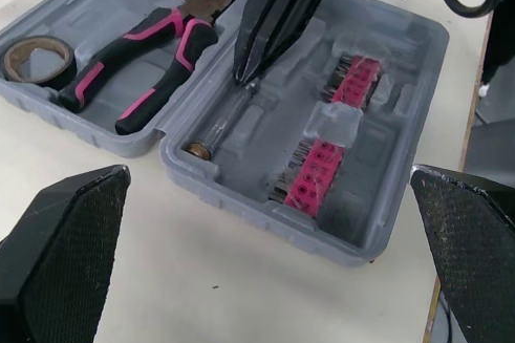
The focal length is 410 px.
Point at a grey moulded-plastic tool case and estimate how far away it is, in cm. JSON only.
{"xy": [90, 6], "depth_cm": 28.4}
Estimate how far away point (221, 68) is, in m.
0.245
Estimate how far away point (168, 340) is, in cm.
17.3
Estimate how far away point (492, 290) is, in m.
0.072
